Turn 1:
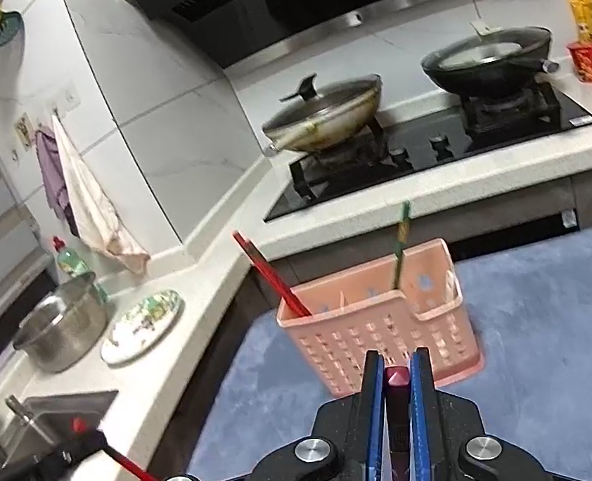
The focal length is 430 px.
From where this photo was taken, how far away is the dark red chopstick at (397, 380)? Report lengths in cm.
~11.2cm
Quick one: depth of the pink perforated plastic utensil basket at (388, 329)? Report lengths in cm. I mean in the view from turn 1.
~42.0cm
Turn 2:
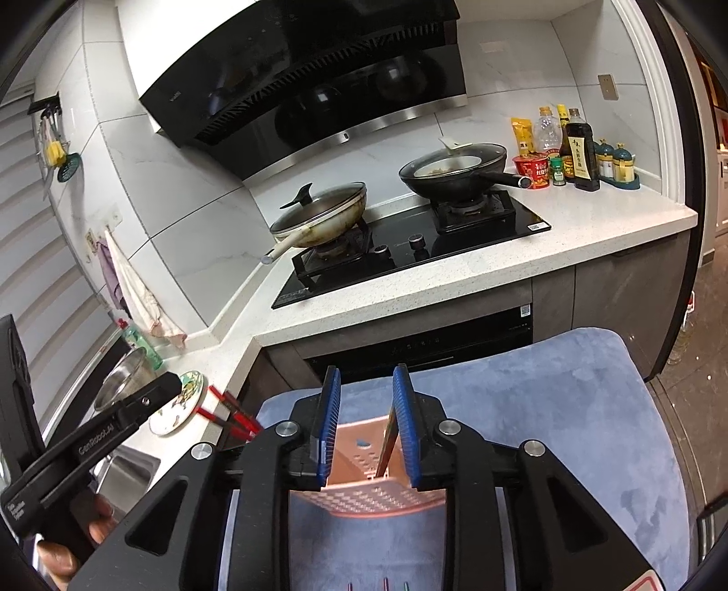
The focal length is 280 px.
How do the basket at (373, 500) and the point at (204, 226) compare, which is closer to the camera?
the basket at (373, 500)
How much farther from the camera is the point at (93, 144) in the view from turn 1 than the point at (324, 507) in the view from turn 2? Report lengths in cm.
62.5cm
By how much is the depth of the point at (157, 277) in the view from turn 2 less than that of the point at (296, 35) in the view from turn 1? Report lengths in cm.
54.8cm
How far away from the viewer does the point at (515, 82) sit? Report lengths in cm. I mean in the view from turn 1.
~82.7cm
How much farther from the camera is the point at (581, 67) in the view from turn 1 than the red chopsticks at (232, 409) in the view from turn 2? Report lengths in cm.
64.1cm
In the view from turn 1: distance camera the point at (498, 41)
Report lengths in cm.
~94.5cm
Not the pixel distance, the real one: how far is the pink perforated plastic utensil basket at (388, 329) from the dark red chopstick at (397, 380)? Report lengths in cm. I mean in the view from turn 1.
~31.8cm
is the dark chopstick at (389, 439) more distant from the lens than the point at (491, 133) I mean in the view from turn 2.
nope
